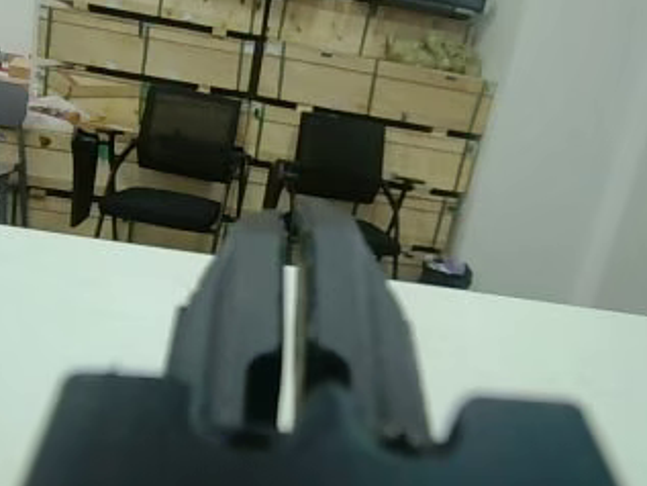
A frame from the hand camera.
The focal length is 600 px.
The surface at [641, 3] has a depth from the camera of 258.1cm.
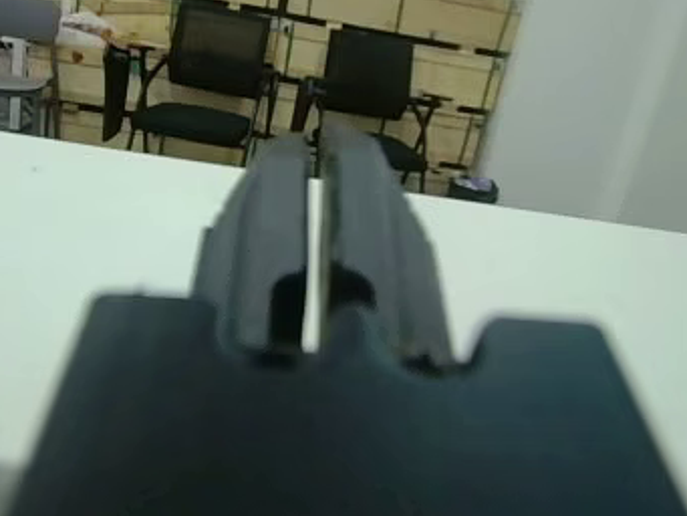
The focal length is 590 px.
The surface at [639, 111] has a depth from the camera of 259.6cm.
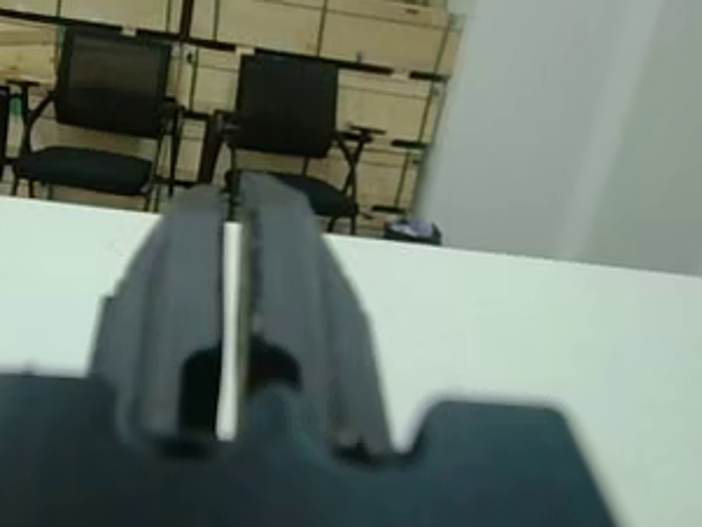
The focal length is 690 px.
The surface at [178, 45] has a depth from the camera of 277.0cm.
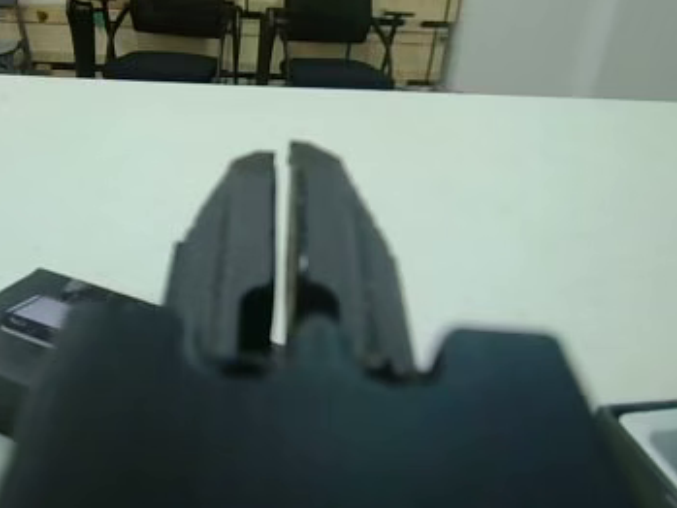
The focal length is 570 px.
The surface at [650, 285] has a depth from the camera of 31.9cm.
